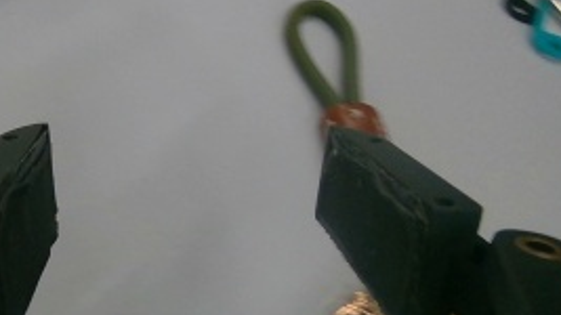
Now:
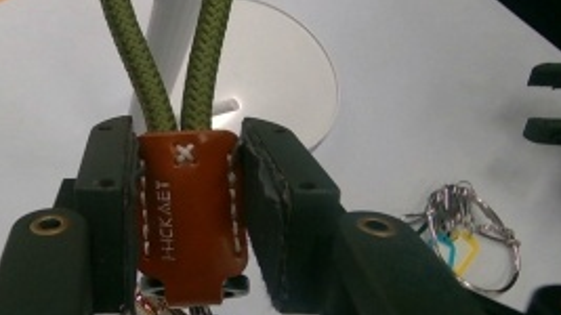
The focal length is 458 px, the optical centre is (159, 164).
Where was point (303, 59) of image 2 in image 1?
out of view
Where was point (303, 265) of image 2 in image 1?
on the gripper
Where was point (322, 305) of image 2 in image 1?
on the gripper
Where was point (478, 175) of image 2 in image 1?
out of view
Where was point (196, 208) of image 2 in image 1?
moved
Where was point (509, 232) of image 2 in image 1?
out of view
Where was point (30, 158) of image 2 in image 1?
out of view
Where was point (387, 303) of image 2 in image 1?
on the gripper
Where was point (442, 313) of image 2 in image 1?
on the gripper
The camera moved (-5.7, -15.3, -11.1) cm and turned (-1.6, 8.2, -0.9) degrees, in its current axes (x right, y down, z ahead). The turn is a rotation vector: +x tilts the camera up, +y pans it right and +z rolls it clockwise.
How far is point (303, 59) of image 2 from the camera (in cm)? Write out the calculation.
Same point in image 1: out of view, so can't triangulate
Depth by eye ~ 40.9 cm
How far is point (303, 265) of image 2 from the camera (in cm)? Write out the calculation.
Same point in image 1: it moves with the camera, so can't triangulate
Depth by eye ~ 8.0 cm
